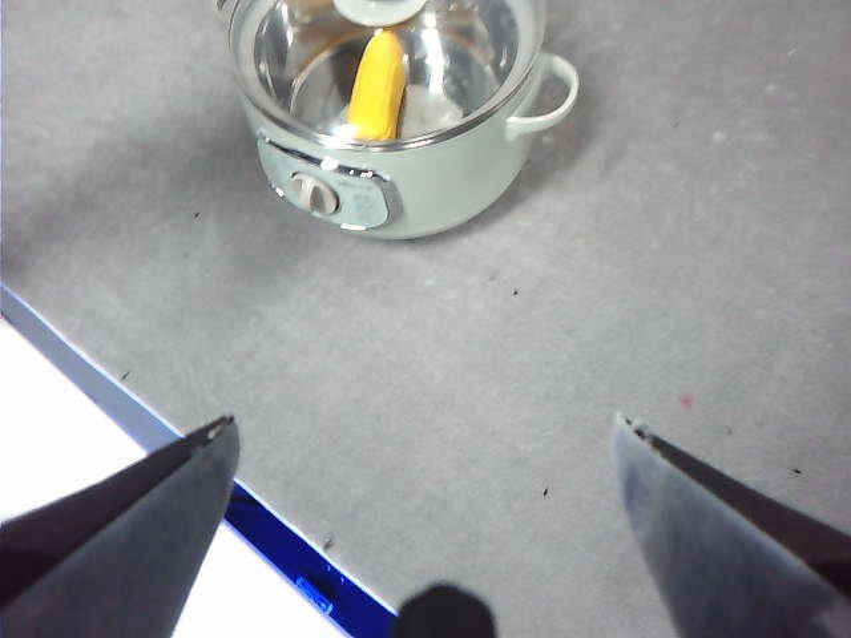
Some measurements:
(1) Which side of the yellow corn is its far side from the gripper, left or right, as the camera sees it?
Solution: left
(2) Suppose the picture is drawn on a screen starting at its top row. Which shows up first, the knob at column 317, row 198 or the yellow corn?
Solution: the yellow corn
